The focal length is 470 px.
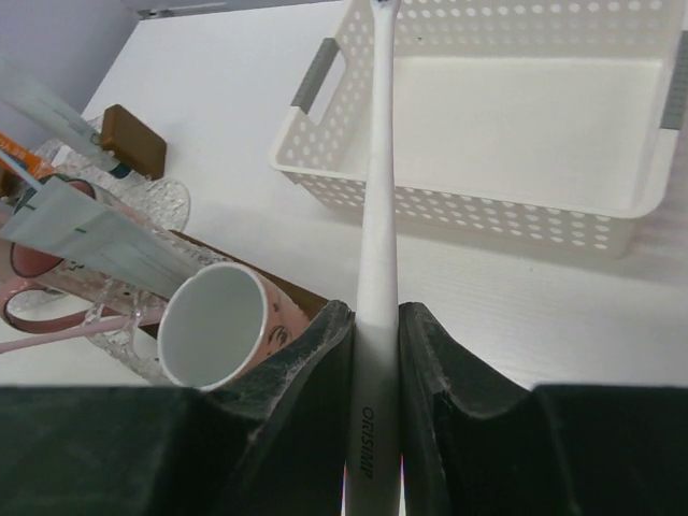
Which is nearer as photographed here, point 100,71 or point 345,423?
point 345,423

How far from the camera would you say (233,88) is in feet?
1.99

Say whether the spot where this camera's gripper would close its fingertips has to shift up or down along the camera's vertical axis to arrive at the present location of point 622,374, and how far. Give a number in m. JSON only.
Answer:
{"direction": "down", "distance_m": 0.060}

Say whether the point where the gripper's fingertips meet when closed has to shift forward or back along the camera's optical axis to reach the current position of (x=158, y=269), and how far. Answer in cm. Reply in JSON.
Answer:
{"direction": "forward", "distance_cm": 17.0}

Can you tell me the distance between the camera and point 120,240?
11.66 inches

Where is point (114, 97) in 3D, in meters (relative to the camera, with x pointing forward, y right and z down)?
(0.723, -0.343, -0.242)

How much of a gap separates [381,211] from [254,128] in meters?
0.46

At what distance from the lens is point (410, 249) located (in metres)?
0.40

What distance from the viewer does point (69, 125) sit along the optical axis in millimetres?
528

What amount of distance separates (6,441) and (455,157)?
1.366ft

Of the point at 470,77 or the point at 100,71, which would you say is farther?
the point at 100,71

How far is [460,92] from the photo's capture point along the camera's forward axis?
443mm

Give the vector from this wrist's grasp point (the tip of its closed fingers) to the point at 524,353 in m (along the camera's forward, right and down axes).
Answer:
(0.176, 0.120, 0.051)

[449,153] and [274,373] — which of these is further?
[449,153]

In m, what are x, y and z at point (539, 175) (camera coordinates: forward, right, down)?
(0.374, 0.163, -0.069)

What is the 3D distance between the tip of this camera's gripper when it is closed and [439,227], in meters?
0.26

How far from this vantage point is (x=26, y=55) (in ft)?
2.33

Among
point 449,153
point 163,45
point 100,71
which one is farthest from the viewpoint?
point 100,71

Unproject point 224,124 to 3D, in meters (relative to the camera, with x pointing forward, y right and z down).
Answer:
(0.584, -0.146, -0.165)

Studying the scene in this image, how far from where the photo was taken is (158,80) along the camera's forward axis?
69.0cm

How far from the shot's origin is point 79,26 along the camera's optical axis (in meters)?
0.76

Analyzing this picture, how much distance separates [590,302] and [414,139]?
8.75 inches

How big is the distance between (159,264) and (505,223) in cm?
24.2

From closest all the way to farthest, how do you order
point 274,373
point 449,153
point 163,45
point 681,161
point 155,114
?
point 274,373
point 681,161
point 449,153
point 155,114
point 163,45

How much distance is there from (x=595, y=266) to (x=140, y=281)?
0.32m

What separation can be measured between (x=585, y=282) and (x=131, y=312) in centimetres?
33.8

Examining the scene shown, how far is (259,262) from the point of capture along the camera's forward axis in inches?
18.39
